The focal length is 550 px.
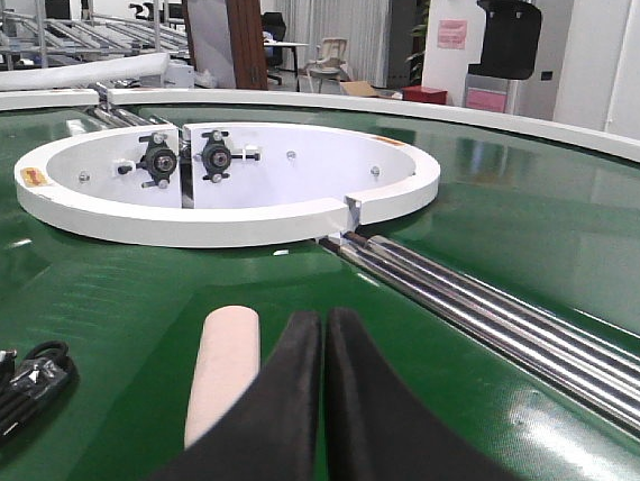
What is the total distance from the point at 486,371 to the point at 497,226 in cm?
35.9

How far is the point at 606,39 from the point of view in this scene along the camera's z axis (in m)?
3.128

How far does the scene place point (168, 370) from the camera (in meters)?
0.427

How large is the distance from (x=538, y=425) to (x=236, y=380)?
0.213 m

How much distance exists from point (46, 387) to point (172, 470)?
0.364 metres

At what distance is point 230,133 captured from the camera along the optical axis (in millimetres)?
1131

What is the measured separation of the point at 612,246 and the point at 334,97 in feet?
3.635

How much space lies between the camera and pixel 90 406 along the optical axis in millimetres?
388

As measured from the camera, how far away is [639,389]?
432 mm

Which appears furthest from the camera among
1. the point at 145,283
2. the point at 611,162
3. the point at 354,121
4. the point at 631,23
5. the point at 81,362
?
the point at 631,23

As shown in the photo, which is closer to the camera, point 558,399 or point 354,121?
point 558,399

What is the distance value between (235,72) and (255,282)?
1.637m

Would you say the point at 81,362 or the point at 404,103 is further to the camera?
the point at 404,103

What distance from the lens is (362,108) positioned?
1.639 metres

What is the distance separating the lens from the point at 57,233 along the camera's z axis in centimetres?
65.0

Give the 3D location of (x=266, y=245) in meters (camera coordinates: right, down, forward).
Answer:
(-0.062, 0.006, 0.649)

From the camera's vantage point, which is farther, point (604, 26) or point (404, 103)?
point (604, 26)

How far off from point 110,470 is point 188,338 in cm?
14.1

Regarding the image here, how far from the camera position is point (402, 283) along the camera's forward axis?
0.581 m

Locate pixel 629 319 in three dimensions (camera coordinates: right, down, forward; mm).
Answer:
(294, 75, 537)

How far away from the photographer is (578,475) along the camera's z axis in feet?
1.148

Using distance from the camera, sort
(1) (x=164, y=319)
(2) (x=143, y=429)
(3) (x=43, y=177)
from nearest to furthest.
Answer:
(2) (x=143, y=429) → (1) (x=164, y=319) → (3) (x=43, y=177)

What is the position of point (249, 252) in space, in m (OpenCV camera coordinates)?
(-0.079, 0.013, 0.629)
